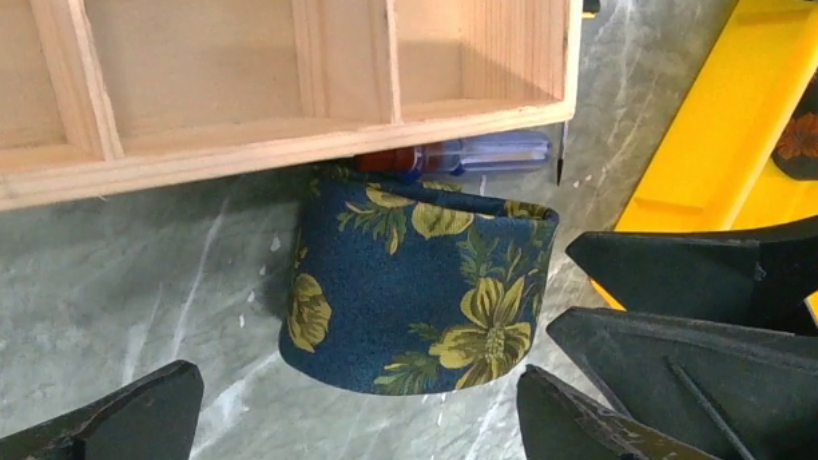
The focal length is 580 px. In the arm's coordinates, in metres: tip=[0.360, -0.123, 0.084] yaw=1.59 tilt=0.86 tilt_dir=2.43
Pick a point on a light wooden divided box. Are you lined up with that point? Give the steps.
Light wooden divided box: at (12, 94)
Going straight down, the gripper lands at: (286, 334)
Error right in the image ≈ -0.060 m
Error up in the image ≈ 0.069 m
Image right, in the arm's axes = (cos(yaw), sin(yaw)) = (cos(1.59), sin(1.59)) = (-0.019, 1.000)
Image up, in the arm's axes = (-sin(yaw), cos(yaw)) = (-1.000, -0.019)
Move = error right * image right + error up * image up = -0.060 * (-0.019, 1.000) + 0.069 * (-1.000, -0.019) = (-0.068, -0.061) m
Target = tip + move = (0.360, -0.123) + (-0.068, -0.061) = (0.292, -0.184) m
Distance to move = sqrt((-0.068)^2 + (-0.061)^2) = 0.091 m
Lined up (within 0.02 m)? 0.091 >= 0.02, so no
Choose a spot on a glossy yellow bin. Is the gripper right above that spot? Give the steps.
Glossy yellow bin: at (713, 187)
Going straight down, the gripper lands at: (286, 334)
Error right in the image ≈ 0.233 m
Error up in the image ≈ 0.036 m
Image right, in the arm's axes = (cos(yaw), sin(yaw)) = (cos(1.59), sin(1.59)) = (-0.019, 1.000)
Image up, in the arm's axes = (-sin(yaw), cos(yaw)) = (-1.000, -0.019)
Move = error right * image right + error up * image up = 0.233 * (-0.019, 1.000) + 0.036 * (-1.000, -0.019) = (-0.040, 0.232) m
Target = tip + move = (0.360, -0.123) + (-0.040, 0.232) = (0.320, 0.109) m
Distance to move = sqrt((-0.040)^2 + 0.232^2) = 0.235 m
Lined up (within 0.02 m)? 0.235 >= 0.02, so no
